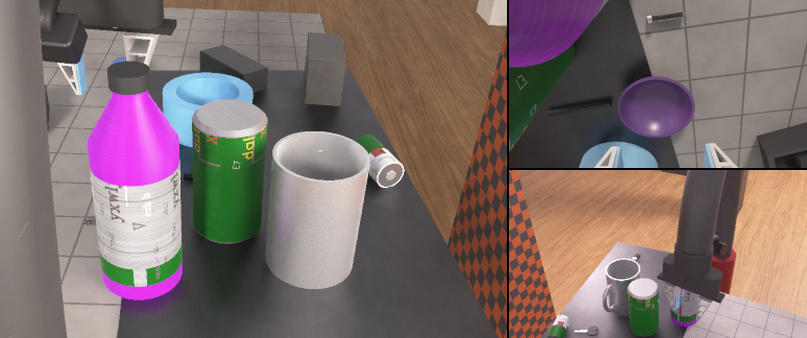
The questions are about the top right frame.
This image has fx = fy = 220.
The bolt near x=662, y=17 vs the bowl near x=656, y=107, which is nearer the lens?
The bolt is closer.
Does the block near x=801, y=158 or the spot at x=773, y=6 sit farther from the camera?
That would be the block near x=801, y=158.
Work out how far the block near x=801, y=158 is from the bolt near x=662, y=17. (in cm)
24.8 cm
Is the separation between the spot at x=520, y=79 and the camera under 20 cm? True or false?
True
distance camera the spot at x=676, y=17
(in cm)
About 19.8 cm from the camera.
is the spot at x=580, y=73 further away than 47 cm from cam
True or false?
False
